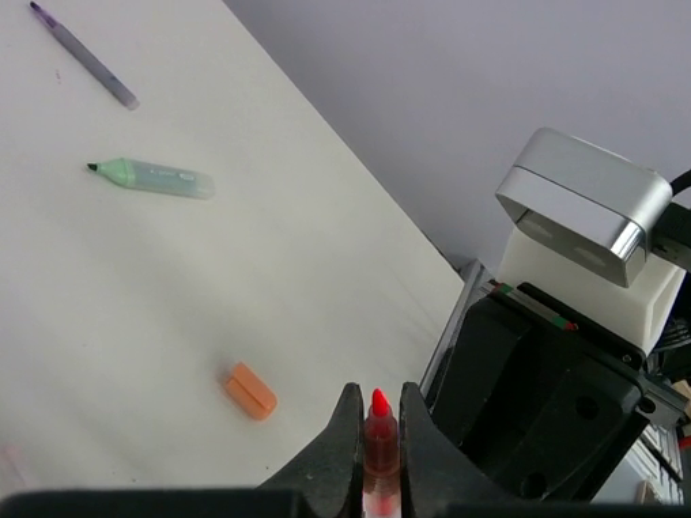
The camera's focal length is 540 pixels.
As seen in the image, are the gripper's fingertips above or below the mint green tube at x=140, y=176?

below

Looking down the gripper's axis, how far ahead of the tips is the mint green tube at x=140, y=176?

28 cm

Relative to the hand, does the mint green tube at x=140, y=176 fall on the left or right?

left

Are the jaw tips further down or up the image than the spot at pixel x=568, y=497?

up

